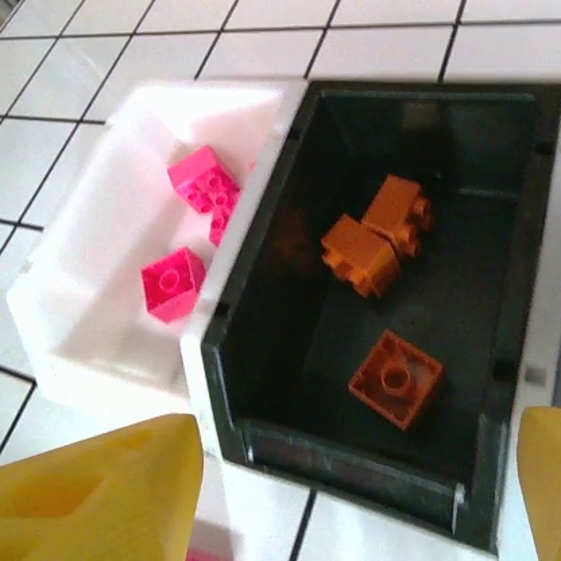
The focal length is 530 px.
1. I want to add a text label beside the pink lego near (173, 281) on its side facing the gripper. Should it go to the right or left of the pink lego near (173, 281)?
right
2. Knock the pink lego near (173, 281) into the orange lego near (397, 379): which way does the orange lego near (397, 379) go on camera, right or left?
right
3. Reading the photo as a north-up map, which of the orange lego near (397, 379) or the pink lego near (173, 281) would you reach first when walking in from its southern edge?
the orange lego
